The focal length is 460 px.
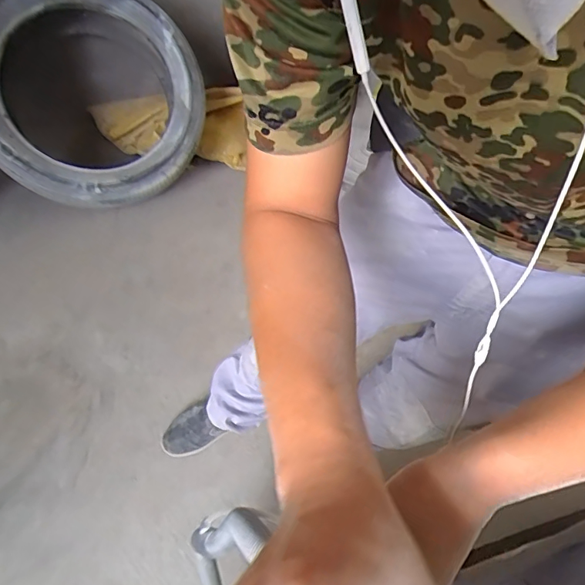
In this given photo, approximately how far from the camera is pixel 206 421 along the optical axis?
105.9 centimetres

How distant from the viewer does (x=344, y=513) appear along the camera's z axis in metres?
0.205

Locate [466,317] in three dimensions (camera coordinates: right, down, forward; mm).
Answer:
(207, 30, 540)

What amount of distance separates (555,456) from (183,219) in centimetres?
128.4

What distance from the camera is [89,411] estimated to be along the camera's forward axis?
107.9 centimetres

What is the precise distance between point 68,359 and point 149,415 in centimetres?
25.8

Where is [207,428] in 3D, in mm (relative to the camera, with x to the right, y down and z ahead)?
(-193, 311, 1059)

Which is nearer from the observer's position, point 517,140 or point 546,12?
point 546,12

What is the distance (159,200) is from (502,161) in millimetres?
1248

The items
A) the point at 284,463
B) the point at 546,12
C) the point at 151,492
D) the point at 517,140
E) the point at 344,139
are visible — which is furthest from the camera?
the point at 151,492

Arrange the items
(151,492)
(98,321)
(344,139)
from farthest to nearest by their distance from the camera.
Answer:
(98,321), (151,492), (344,139)

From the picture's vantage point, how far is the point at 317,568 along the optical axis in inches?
6.69

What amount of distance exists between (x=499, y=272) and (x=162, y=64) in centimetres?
132.2

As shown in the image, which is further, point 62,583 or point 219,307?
point 219,307

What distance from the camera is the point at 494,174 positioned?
0.329 meters

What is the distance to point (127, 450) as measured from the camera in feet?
3.527

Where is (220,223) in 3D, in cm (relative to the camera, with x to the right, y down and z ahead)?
(-22.9, -22.4, 147.7)

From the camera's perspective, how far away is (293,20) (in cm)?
27.5

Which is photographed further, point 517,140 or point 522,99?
point 517,140

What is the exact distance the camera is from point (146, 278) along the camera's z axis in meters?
1.355

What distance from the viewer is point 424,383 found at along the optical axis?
0.712 meters

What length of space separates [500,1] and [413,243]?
34.3cm

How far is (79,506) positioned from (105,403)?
224mm
